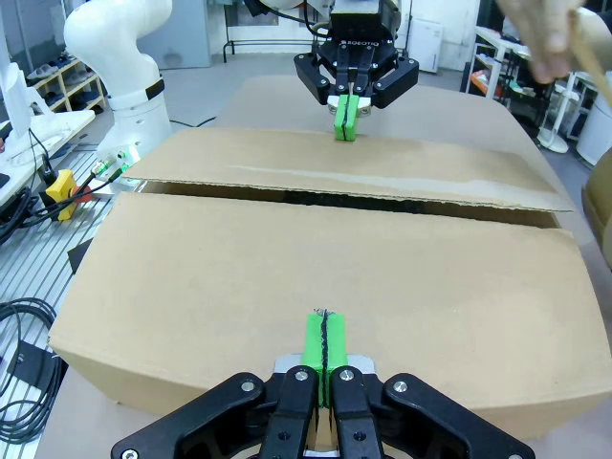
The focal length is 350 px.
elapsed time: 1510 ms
Question: Find the distance between the yellow stop button at pixel (59, 184) and the camera. Give it in cm. Just the number.
Answer: 56.4

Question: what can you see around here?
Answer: a box, two grippers, a white robot arm, black cables, shelves, someone's hand

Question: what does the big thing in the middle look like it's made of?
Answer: cardboard

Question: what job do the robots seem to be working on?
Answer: closing or packing up a box

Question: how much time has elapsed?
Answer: 1510 ms

